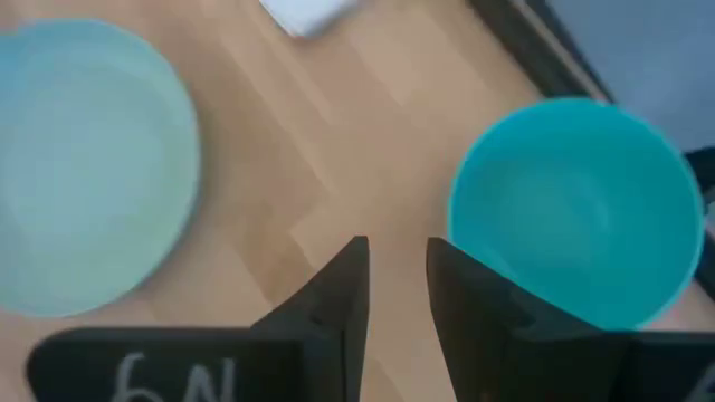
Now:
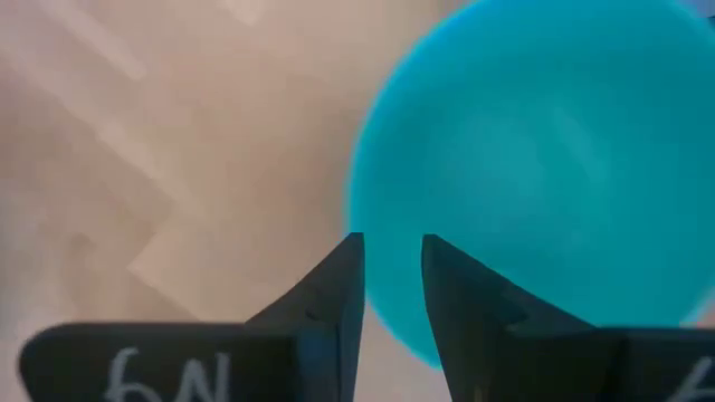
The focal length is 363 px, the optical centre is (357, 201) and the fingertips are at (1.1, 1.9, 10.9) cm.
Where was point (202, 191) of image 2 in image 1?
[346, 191]
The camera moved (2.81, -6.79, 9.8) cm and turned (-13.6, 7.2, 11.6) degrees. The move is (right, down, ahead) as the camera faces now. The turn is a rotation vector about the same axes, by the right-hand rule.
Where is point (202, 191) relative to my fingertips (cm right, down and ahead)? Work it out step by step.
Match in image 1: (346, 191)
Lens distortion: small
Corrected for the turn = (346, 191) rotated by (13.6, -7.2, -11.6) degrees = (288, 110)
Disparity in x = 288 - 202 = 86 px
Pixels from centre = 288 - 357 = -69 px
Depth = (focal length * move right - pixels from centre * move ahead) / disparity = (363 * 2.81 - (-69) * 9.8) / 86 = (1020.03 - (-676.2)) / 86 = 1696.23 / 86 = 19.7 cm
Right of the camera = (x - centre x) * depth / focal length = (202 - 357) * 19.7 / 363 = -8.4 cm
Down from the camera = (y - centre y) * depth / focal length = (191 - 201) * 19.7 / 363 = -0.5 cm
Offset = (right, down, depth) - fingertips = (-8.4, -0.5, 19.7) - (1.1, 1.9, 10.9) = (-9.5, -2.4, 8.8) cm
Is that point where the fingertips would close? no
